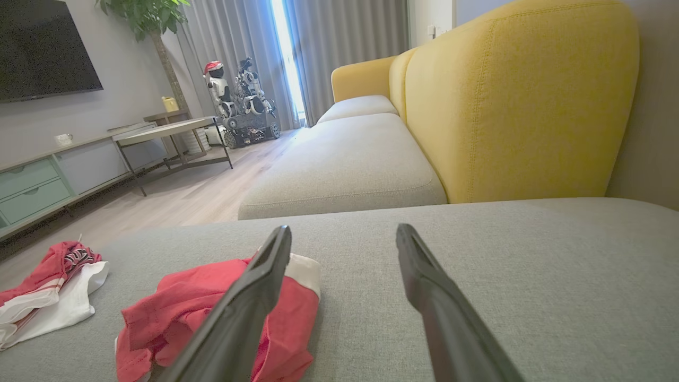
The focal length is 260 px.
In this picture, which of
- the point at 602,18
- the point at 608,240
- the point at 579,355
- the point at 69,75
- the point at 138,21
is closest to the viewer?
the point at 579,355

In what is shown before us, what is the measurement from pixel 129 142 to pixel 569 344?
2560 millimetres

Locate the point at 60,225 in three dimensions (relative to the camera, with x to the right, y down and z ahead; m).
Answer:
(-2.071, 0.099, 1.841)

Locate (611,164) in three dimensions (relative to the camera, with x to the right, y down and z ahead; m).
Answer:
(0.548, -0.096, 0.503)

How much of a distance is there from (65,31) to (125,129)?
2.971 ft

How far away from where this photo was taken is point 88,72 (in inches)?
87.86

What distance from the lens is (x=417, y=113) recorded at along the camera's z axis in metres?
1.084

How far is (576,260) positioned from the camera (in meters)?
0.283

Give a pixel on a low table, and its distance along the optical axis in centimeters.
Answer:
[164, 130], 197.6 centimeters

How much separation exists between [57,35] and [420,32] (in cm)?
313.7

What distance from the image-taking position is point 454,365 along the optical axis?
0.060 metres

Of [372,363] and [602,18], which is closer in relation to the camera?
[372,363]

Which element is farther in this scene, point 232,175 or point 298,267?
point 232,175

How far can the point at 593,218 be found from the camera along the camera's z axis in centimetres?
35.4

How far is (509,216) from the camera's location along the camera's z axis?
0.391m

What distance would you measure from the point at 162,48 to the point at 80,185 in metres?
2.031

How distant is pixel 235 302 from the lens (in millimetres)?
72

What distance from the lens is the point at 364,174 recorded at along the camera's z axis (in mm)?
698
